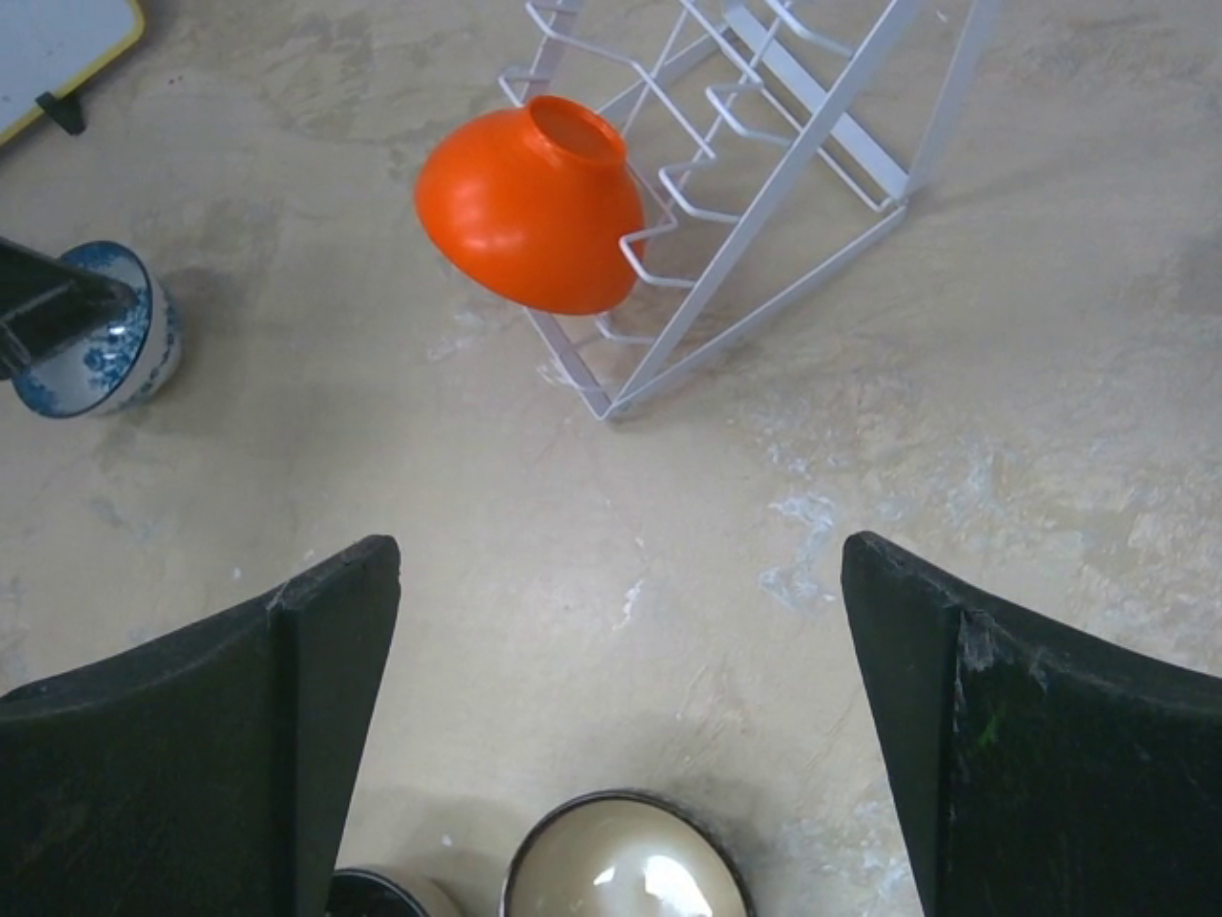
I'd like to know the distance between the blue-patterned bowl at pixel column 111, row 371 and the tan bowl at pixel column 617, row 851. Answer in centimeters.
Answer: approx 43.3 cm
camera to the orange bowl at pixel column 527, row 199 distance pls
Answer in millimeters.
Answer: I'd say 309 mm.
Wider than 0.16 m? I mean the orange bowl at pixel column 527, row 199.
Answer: No.
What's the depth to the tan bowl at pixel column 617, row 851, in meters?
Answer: 0.356 m from the camera.
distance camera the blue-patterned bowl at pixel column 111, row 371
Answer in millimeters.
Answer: 485 mm from the camera.
